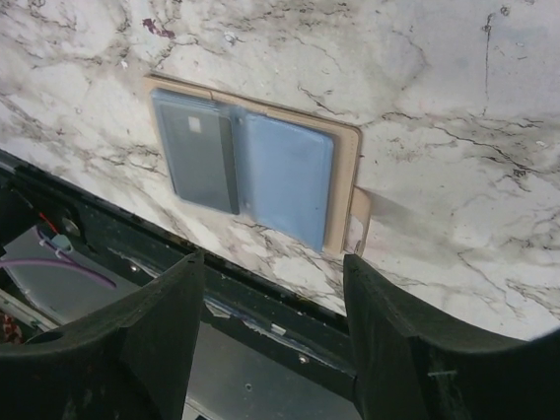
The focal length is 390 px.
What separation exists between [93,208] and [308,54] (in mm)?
362

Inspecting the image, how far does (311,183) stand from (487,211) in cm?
10.2

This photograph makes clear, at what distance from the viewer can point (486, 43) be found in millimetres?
159

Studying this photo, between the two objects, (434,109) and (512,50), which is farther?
(434,109)

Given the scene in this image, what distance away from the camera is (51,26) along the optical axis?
0.955 feet

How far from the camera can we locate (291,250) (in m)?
0.317

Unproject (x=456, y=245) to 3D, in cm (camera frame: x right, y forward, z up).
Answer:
(10.7, 23.0, -2.1)

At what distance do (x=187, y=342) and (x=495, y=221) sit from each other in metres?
0.175

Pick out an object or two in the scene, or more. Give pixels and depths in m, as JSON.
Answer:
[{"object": "dark grey card", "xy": [198, 153], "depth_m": 0.273}, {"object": "light blue card", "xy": [285, 177], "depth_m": 0.254}]

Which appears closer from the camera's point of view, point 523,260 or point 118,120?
point 523,260

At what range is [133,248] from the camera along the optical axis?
47.6cm

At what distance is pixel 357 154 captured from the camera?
22.5cm

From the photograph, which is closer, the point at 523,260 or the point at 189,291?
the point at 189,291

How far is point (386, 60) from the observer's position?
0.184 metres

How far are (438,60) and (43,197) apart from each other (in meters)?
0.496

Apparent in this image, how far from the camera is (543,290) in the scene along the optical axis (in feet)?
0.720

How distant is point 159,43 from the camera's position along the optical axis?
24.9 cm

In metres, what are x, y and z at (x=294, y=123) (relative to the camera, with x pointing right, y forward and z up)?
(0.009, 0.232, 0.052)
